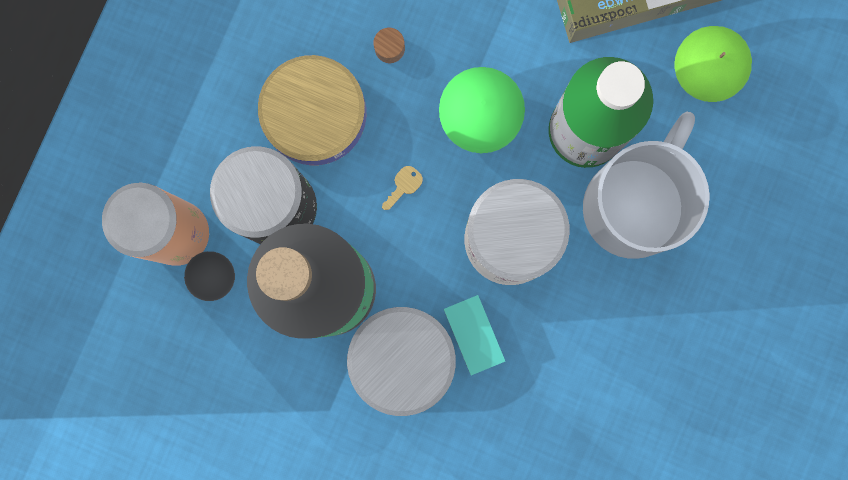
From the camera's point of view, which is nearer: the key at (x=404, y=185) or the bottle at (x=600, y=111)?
The bottle
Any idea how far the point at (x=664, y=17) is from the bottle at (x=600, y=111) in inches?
8.3 inches
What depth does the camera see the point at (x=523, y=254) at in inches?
34.8 inches
